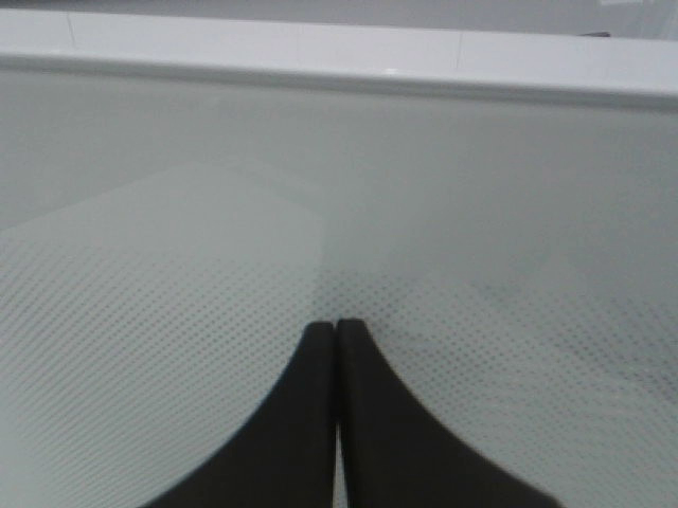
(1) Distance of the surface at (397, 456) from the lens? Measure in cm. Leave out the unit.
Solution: 7
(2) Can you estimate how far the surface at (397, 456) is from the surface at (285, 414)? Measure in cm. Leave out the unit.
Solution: 2
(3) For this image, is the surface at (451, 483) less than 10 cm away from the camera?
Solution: Yep
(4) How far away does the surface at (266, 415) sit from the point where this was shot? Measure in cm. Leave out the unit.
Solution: 8
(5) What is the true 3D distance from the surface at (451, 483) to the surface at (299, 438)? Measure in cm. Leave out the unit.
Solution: 2
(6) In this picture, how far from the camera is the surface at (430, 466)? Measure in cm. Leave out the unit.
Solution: 7
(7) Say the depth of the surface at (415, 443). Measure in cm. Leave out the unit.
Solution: 7
